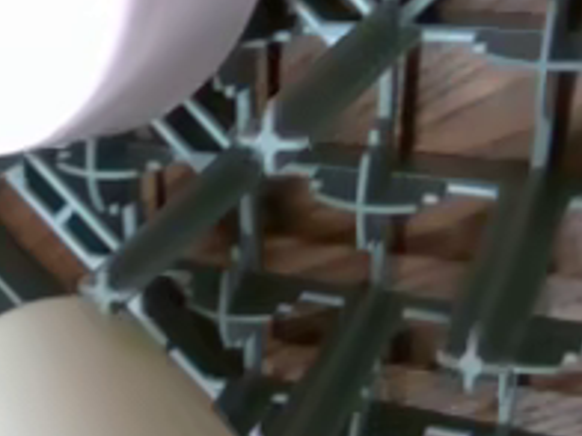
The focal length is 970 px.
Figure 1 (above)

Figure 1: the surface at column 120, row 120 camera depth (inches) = 8.0
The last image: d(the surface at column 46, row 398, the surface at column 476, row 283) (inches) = 4.0
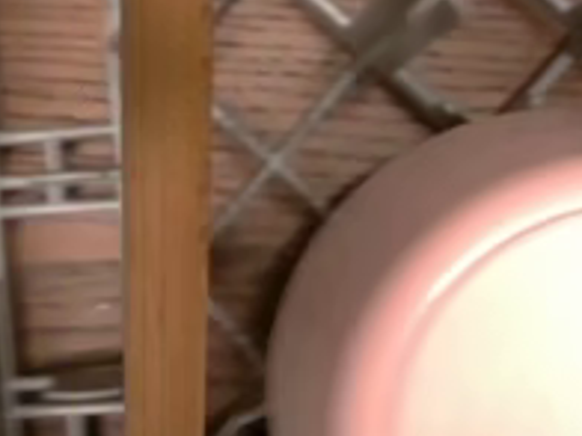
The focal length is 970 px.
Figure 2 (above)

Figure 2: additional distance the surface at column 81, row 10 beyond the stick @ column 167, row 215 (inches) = 6.9
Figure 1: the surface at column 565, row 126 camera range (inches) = 9.6
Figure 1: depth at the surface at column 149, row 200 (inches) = 11.2
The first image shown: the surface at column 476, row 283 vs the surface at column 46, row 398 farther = surface at column 476, row 283
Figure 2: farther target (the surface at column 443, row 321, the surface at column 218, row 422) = surface at column 218, row 422
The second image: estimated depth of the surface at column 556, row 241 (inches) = 6.7
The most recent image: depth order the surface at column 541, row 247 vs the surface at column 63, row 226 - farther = surface at column 63, row 226
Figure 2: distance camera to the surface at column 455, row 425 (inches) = 6.7
